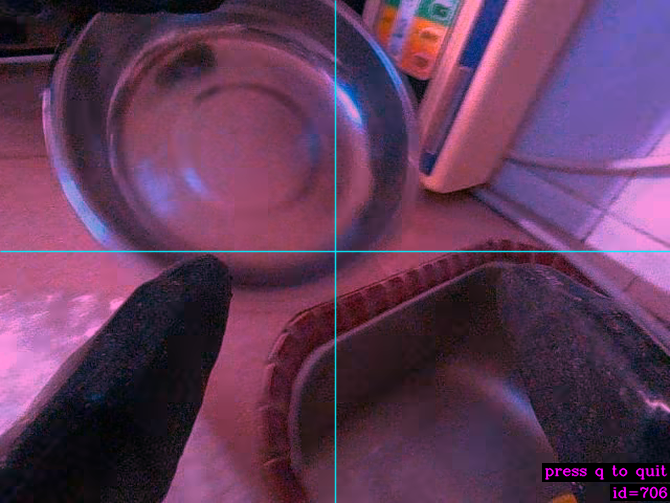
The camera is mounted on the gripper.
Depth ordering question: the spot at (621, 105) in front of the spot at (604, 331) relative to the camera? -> No.
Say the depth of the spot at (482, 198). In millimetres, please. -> Around 426 mm.
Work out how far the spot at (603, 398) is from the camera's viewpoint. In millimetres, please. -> Around 65 mm.
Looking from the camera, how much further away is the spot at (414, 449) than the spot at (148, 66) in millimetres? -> Around 186 mm.
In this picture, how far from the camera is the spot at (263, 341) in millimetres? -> Around 200 mm.
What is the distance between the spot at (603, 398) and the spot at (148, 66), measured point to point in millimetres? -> Around 168 mm.
